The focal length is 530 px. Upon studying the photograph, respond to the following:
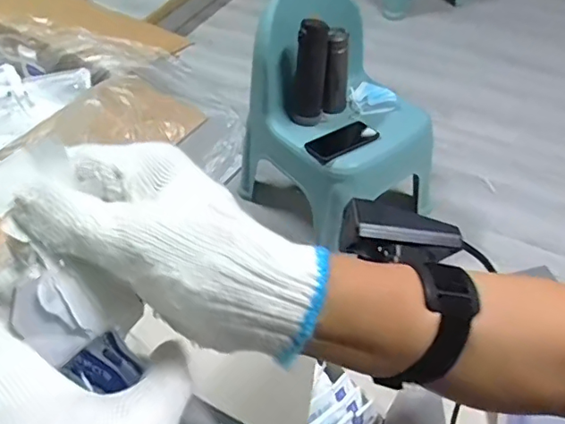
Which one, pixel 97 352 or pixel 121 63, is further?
pixel 121 63

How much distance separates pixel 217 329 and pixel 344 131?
3.737ft

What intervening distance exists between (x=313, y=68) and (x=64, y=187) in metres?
1.04

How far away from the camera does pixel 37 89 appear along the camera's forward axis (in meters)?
0.99

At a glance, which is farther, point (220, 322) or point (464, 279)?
point (464, 279)

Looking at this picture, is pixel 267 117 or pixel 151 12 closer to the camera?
pixel 267 117

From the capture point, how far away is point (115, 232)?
21.6 centimetres

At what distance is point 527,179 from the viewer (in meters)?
1.65

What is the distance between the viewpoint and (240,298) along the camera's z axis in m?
0.22

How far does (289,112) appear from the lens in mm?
1281

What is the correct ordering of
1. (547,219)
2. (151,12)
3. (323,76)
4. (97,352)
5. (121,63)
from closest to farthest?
(97,352), (121,63), (323,76), (547,219), (151,12)

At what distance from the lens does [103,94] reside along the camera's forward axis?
84.2 cm

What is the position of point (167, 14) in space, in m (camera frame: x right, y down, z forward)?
(-0.467, -0.801, 2.160)

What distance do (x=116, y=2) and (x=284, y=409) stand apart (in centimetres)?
216.6

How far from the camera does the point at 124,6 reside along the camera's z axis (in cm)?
217.0

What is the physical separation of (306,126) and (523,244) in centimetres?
71.6

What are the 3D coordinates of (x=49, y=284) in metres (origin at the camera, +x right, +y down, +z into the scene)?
(-0.099, 0.031, 0.225)

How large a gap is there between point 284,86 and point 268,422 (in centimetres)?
97.8

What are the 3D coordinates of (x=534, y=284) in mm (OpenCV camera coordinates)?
(147, 43, 311)

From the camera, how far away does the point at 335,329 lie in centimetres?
25.6

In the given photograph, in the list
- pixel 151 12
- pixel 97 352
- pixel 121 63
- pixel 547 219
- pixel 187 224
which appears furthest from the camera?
pixel 151 12

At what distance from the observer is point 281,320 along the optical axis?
0.24 m

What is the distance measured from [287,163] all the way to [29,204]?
1.08 metres
